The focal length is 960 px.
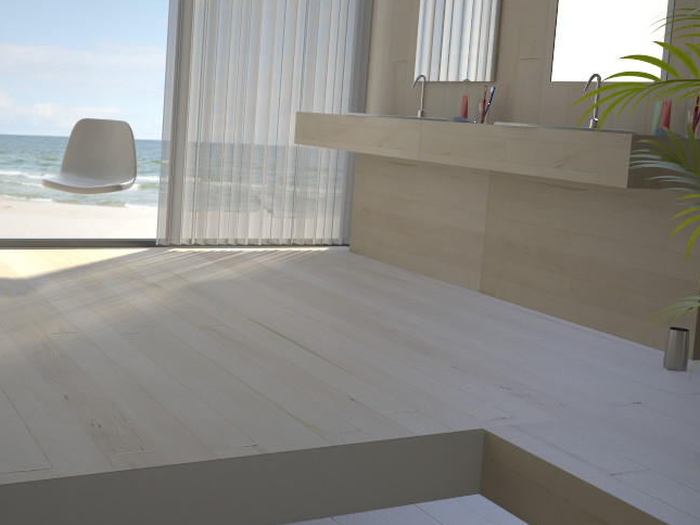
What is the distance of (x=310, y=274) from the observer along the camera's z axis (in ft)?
15.1

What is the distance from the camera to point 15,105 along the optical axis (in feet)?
46.6

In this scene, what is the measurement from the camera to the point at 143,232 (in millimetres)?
15165

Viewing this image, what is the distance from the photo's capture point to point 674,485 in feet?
7.26

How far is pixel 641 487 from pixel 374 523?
0.61 metres

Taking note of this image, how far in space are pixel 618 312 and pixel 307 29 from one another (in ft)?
8.12

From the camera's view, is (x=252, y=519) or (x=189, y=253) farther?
(x=189, y=253)

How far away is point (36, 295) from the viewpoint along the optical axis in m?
3.67

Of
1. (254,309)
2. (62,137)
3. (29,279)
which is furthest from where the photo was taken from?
(62,137)

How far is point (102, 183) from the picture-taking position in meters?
4.43

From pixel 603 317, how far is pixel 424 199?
4.31 ft

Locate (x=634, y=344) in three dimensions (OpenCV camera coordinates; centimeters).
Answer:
(105, 30, 364)

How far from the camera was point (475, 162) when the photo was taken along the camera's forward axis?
3.83m

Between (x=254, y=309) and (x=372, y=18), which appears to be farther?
(x=372, y=18)

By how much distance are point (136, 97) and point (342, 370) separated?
1262 centimetres

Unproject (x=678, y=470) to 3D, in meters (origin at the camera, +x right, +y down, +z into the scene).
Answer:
(0.77, 0.48, 2.31)

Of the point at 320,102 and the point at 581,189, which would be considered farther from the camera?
the point at 320,102

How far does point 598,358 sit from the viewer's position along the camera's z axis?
3368 millimetres

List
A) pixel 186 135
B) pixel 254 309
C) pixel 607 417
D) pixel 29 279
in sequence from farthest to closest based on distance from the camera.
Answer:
pixel 186 135
pixel 29 279
pixel 254 309
pixel 607 417

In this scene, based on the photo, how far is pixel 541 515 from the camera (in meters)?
2.32

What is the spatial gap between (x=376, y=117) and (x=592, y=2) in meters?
1.09

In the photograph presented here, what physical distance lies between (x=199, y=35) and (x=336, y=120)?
867 mm

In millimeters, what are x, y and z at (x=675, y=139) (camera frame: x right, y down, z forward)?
(695, -264, 2071)
